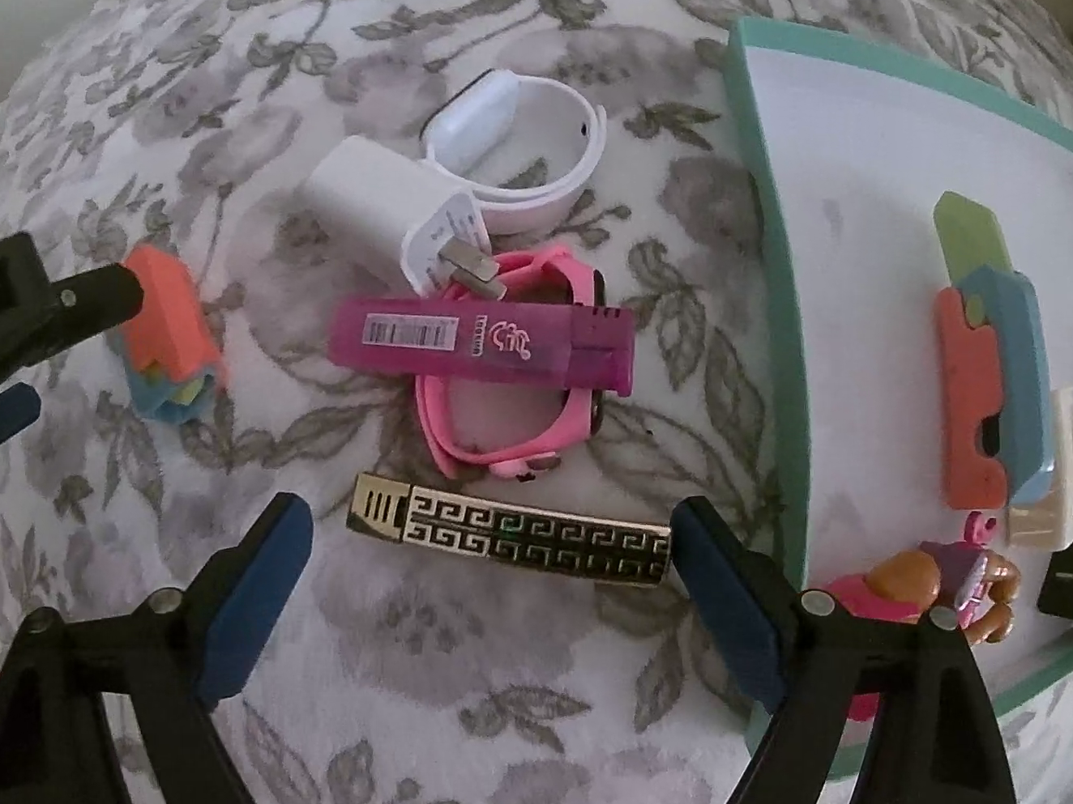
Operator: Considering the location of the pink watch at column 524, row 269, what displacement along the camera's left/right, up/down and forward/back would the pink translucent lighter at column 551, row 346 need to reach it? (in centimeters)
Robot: left: 0.4 cm / up: 2.1 cm / forward: 2.2 cm
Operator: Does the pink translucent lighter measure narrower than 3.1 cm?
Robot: yes
